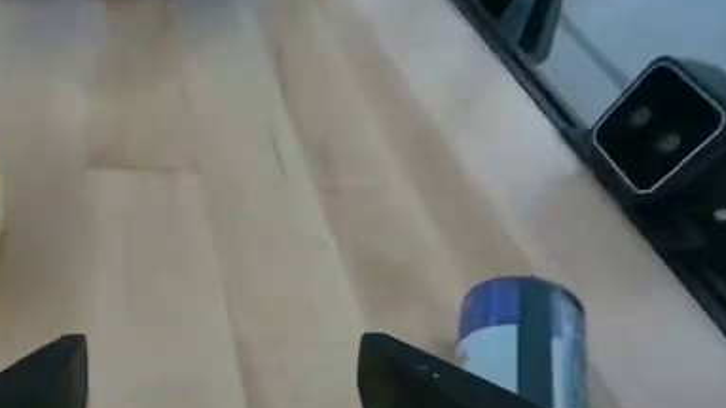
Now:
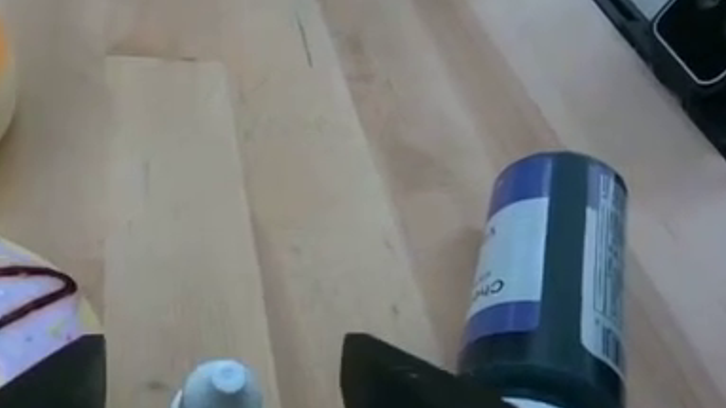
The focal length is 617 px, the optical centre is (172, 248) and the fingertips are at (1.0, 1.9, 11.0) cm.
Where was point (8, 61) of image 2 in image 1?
out of view
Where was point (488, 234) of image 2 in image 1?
[460, 356]
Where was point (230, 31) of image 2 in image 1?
[205, 140]
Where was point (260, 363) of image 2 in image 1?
out of view
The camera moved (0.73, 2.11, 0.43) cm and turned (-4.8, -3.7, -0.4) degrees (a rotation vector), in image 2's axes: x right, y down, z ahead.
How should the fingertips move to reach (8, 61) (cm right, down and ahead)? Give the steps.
Match in image 1: out of view, so can't triangulate
Depth by eye ≈ 18.2 cm
Right of the camera = (x - centre x) · depth / focal length = (8 - 172) · 18.2 / 617 = -4.8 cm
Down from the camera = (y - centre y) · depth / focal length = (61 - 248) · 18.2 / 617 = -5.5 cm
From the fingertips = (right, down, depth) - fingertips = (-4.8, -5.5, 18.2) - (1.0, 1.9, 11.0) = (-5.8, -7.4, 7.2) cm
Between the fingers? no
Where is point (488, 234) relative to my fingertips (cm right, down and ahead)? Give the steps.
Match in image 1: (460, 356)
Lens distortion: small
Without the rotation = (460, 356) rotated by (4.8, 3.7, 0.4) degrees = (506, 308)
Parallax in y = 308 - 234 = 74 px
Pixels from centre = 308 - 248 = 60 px
Depth = (focal length · move down - pixels from centre · move ahead) / parallax = (617 · 2.11 - 60 · 0.43) / 74 = (1301.87 - 25.8) / 74 = 1276.07 / 74 = 17.2 cm
Right of the camera = (x - centre x) · depth / focal length = (488 - 172) · 17.2 / 617 = 8.8 cm
Down from the camera = (y - centre y) · depth / focal length = (234 - 248) · 17.2 / 617 = -0.4 cm
From the fingertips = (right, down, depth) - fingertips = (8.8, -0.4, 17.2) - (1.0, 1.9, 11.0) = (7.8, -2.3, 6.2) cm
Between the fingers? no
